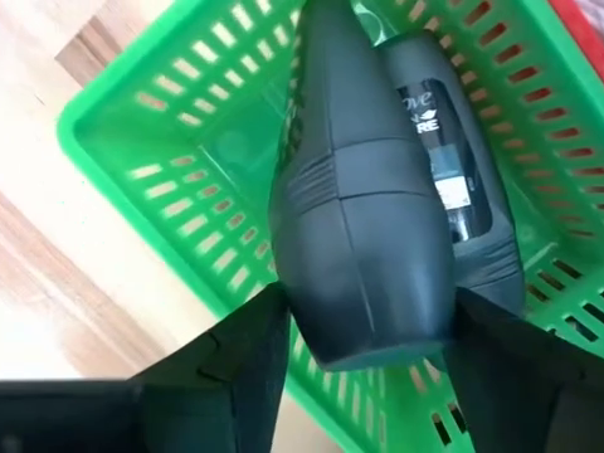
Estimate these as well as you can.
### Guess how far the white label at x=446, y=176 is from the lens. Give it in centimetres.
11.6 cm

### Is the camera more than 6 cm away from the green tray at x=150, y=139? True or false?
true

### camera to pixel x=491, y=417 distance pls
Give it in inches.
3.0 in

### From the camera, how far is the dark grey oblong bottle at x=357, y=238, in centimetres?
8.5 cm

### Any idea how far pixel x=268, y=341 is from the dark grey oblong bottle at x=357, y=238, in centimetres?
2.7 cm

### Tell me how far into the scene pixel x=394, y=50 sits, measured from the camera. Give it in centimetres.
12.0 cm

